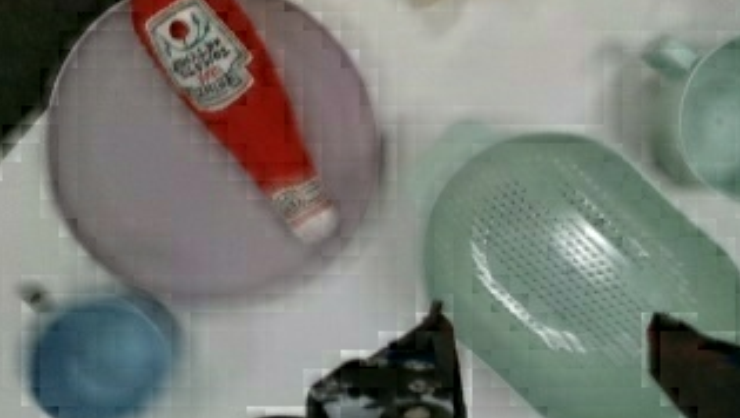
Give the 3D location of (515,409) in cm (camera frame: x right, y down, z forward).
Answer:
(11.5, 15.9, 56.8)

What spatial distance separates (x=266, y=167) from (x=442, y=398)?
43.5 cm

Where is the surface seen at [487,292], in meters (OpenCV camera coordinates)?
(0.091, 0.065, 0.555)

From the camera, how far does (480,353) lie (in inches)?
21.63

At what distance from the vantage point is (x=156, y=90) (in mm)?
579

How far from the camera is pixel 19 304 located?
590 millimetres

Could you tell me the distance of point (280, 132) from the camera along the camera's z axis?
0.539m

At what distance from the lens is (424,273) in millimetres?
572

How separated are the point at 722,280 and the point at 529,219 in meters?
0.154

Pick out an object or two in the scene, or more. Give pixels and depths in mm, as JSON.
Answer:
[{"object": "strainer", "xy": [579, 264], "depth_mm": 552}]

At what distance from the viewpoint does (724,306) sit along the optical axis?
21.13 inches

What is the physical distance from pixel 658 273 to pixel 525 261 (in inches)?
4.05

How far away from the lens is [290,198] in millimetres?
541

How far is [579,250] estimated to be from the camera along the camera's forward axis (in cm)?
55.3

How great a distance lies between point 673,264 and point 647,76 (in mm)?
154
